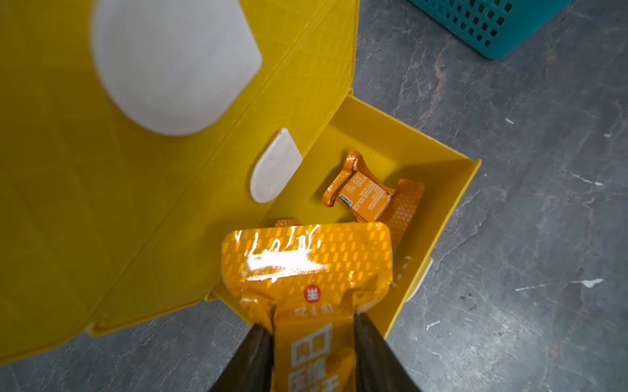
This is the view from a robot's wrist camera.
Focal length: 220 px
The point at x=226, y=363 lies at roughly 8.3 inches from the camera.
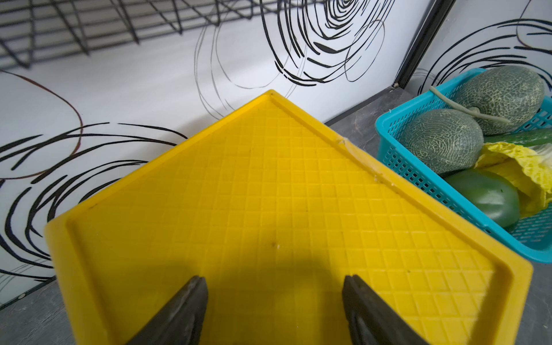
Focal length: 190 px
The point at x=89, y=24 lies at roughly 7.0 inches from the camera.
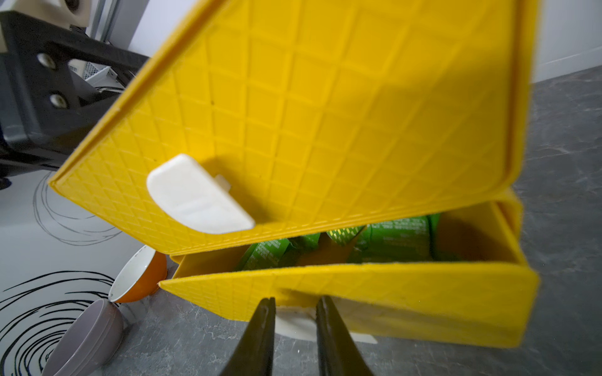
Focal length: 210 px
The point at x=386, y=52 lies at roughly 1.7 inches from the camera.
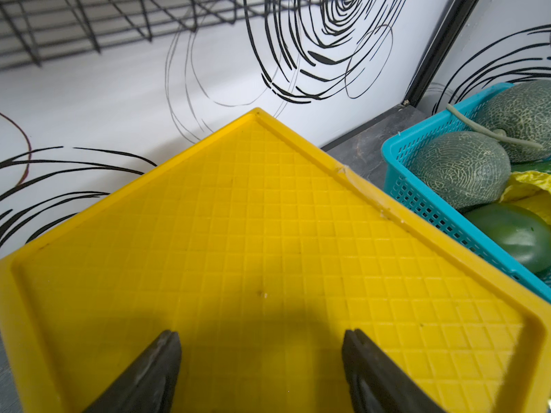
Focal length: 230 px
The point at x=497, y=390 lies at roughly 3.7 inches from the camera.
